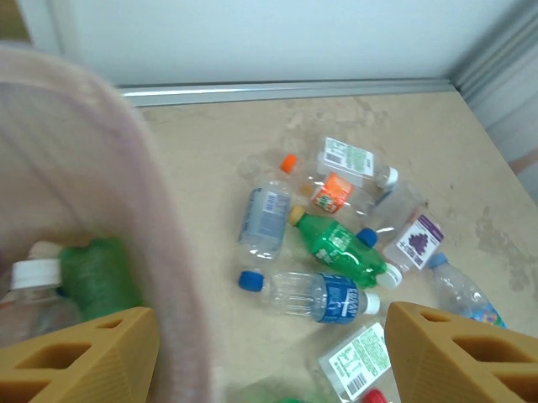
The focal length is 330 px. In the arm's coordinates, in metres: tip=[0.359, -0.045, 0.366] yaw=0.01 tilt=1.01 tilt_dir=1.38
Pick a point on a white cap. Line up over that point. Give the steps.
White cap: pixel (34, 275)
Going straight down, the gripper lands at: (180, 368)
Gap right in the image ≈ -0.133 m
Gap up in the image ≈ 0.057 m
Image right, in the arm's axes = (cos(yaw), sin(yaw)) = (cos(0.01), sin(0.01)) = (1.000, 0.010)
Image up, in the arm's axes = (-sin(yaw), cos(yaw)) = (-0.010, 1.000)
Move = gap right * image right + gap up * image up = -0.133 * (1.000, 0.010) + 0.057 * (-0.010, 1.000) = (-0.134, 0.056) m
Target = tip + move = (0.359, -0.045) + (-0.134, 0.056) = (0.225, 0.011) m
Length of the move = sqrt((-0.134)^2 + 0.056^2) = 0.145 m
Lined up to begin with (within 0.02 m)? 0.145 >= 0.02, so no
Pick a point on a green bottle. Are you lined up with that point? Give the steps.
Green bottle: pixel (96, 277)
Going straight down, the gripper lands at: (180, 368)
Gap right in the image ≈ -0.088 m
Gap up in the image ≈ 0.062 m
Image right, in the arm's axes = (cos(yaw), sin(yaw)) = (cos(0.01), sin(0.01)) = (1.000, 0.010)
Image up, in the arm's axes = (-sin(yaw), cos(yaw)) = (-0.010, 1.000)
Move = gap right * image right + gap up * image up = -0.088 * (1.000, 0.010) + 0.062 * (-0.010, 1.000) = (-0.089, 0.061) m
Target = tip + move = (0.359, -0.045) + (-0.089, 0.061) = (0.270, 0.016) m
Length of the move = sqrt((-0.089)^2 + 0.061^2) = 0.108 m
Lined up (within 0.02 m)? 0.108 >= 0.02, so no
